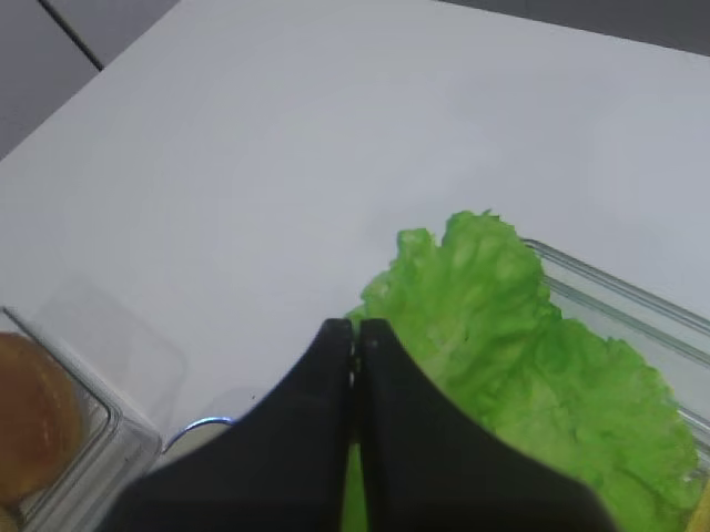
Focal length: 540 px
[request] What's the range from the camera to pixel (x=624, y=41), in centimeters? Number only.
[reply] 36.1
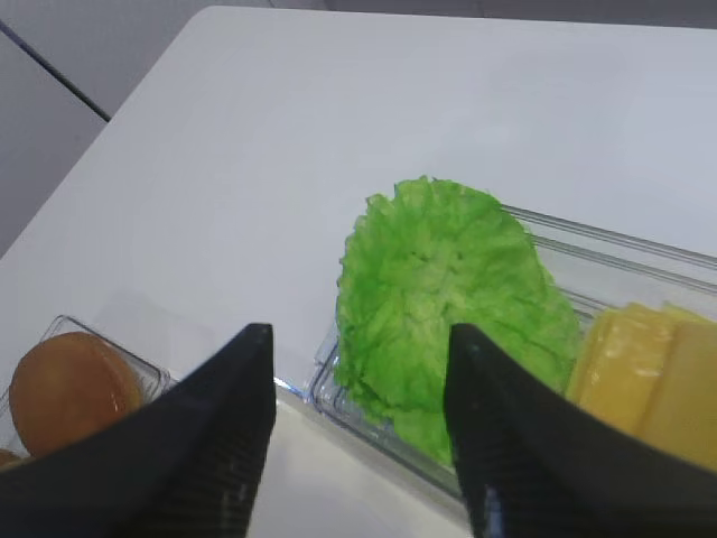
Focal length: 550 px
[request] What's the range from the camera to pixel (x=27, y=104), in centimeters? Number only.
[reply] 86.3
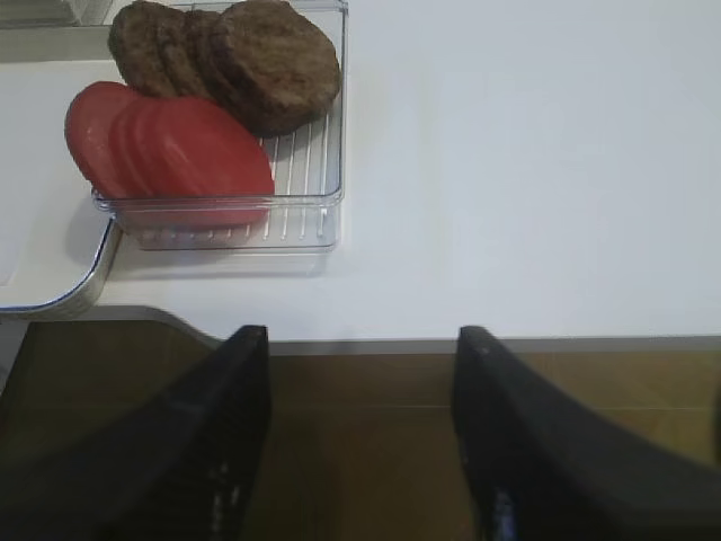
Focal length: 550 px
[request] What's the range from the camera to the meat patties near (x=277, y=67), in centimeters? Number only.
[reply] 35.7
